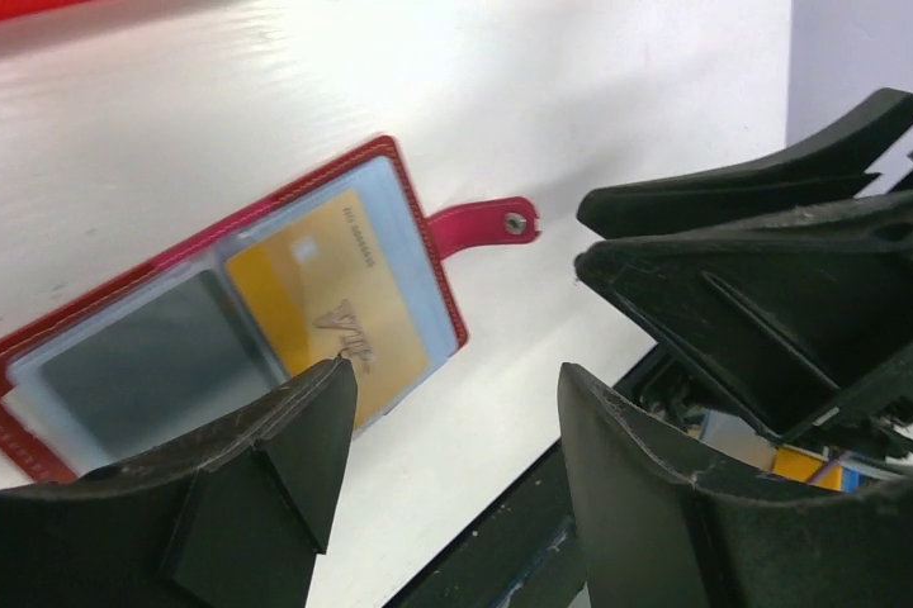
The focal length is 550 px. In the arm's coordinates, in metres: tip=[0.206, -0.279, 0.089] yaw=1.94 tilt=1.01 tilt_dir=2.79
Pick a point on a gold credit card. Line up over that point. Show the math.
Gold credit card: pixel (312, 278)
Spot straight below the gripper: (313, 326)
Error right in the picture ~ 0.001 m
Error up in the picture ~ 0.018 m
Picture right, in the arm's axes = (cos(yaw), sin(yaw)) = (cos(1.94), sin(1.94)) = (-0.361, 0.933)
Picture up, in the arm's axes = (-sin(yaw), cos(yaw)) = (-0.933, -0.361)
Move = error right * picture right + error up * picture up = 0.001 * (-0.361, 0.933) + 0.018 * (-0.933, -0.361) = (-0.017, -0.006) m
Target = tip + move = (0.206, -0.279) + (-0.017, -0.006) = (0.189, -0.285) m
Distance to move = sqrt((-0.017)**2 + (-0.006)**2) = 0.018 m
Lined up before moving (within 0.02 m)? 0.018 < 0.02, so yes
